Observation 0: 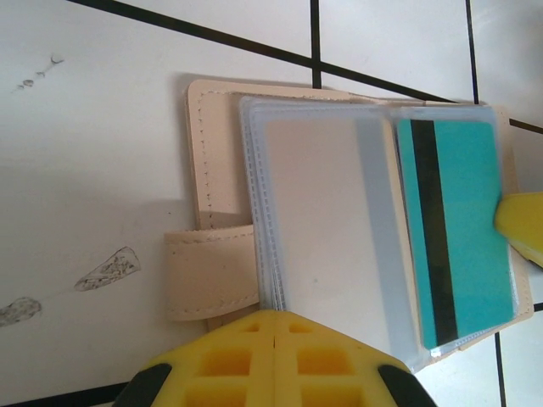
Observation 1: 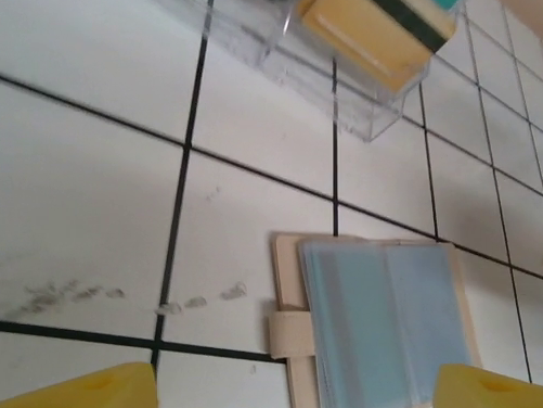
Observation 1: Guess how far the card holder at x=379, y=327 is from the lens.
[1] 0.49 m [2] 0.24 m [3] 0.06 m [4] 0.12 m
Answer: 2
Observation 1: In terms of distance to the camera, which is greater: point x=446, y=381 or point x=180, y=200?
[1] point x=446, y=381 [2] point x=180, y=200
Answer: 2
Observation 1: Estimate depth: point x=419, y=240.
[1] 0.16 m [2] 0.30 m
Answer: 2
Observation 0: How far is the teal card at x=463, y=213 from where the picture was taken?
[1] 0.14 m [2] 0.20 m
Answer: 1
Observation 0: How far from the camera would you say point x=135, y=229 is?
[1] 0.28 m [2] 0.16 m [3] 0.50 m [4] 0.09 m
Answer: 4
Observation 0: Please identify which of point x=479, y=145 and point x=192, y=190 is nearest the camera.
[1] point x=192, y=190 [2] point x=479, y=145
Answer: 1
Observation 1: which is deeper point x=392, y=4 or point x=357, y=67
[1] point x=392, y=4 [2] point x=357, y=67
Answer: 2
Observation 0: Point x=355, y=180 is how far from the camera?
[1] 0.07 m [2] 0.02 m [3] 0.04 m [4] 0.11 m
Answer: 4
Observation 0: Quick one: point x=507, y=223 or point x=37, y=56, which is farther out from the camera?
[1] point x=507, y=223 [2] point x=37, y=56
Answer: 1
